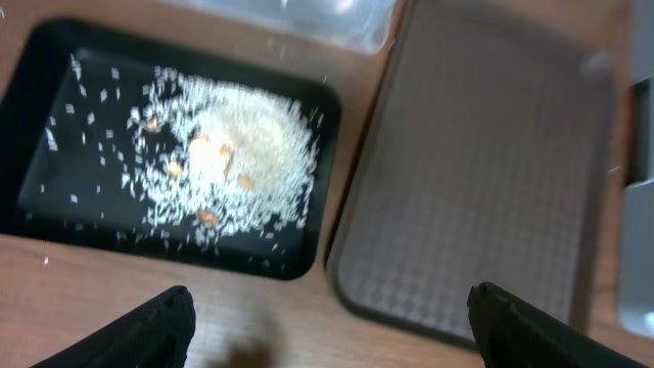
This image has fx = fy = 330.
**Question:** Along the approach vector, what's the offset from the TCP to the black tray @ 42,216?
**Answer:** Roughly 17.1 centimeters.

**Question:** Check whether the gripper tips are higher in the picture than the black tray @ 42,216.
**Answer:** No.

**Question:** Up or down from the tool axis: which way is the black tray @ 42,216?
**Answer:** Down.

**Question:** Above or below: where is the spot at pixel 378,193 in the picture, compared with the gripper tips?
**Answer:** Above.

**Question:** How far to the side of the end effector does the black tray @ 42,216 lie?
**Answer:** 24.7 centimeters to the left.

